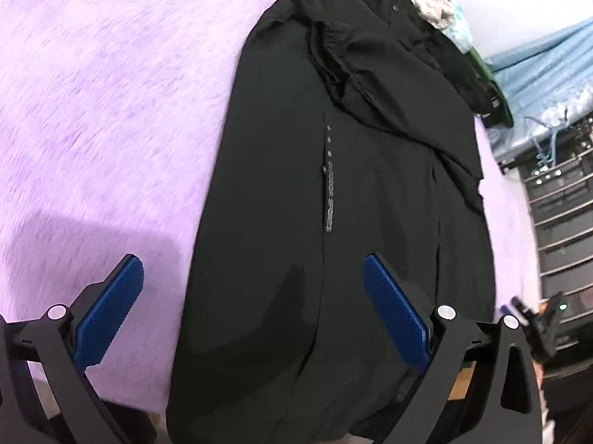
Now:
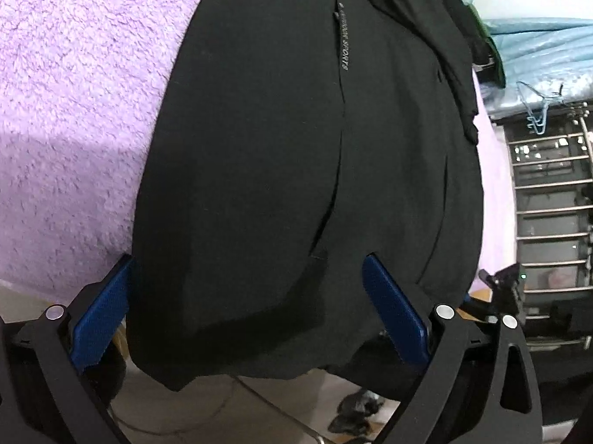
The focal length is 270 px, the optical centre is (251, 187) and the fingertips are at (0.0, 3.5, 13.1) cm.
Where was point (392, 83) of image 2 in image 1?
[378, 221]
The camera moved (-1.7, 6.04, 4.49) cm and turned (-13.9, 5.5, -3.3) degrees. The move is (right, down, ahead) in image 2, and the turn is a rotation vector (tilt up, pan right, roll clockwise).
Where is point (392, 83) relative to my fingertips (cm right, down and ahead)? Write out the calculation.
Same point in image 1: (378, 221)
Lens distortion: too large to triangulate
Depth by eye ≈ 16.9 cm
Right of the camera ≈ 10.5 cm
Down from the camera ≈ -7.7 cm
Offset = (right, down, depth) − fingertips = (10.5, -7.7, 16.9) − (0.0, 3.5, 13.1) = (10.5, -11.2, 3.8) cm
If I closed now, would that point be between the fingertips? no
